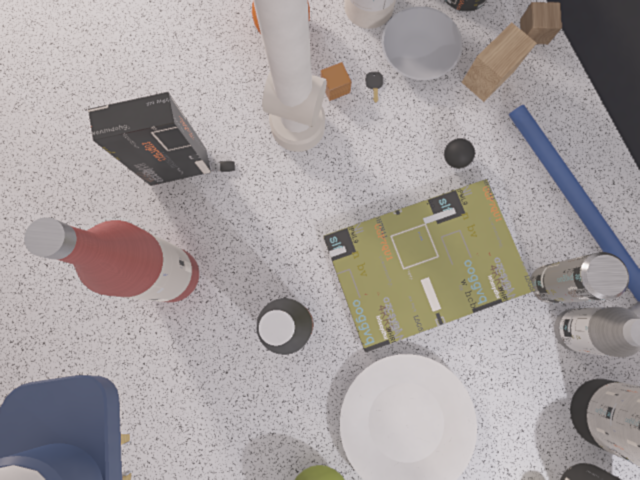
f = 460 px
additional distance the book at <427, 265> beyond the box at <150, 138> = 4.3 in
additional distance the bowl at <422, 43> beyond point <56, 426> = 17.4 in
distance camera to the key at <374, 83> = 26.9 in
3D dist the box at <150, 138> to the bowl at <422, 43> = 16.9 in
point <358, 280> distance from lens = 24.5 in
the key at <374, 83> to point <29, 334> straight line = 23.6 in
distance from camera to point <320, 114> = 25.3 in
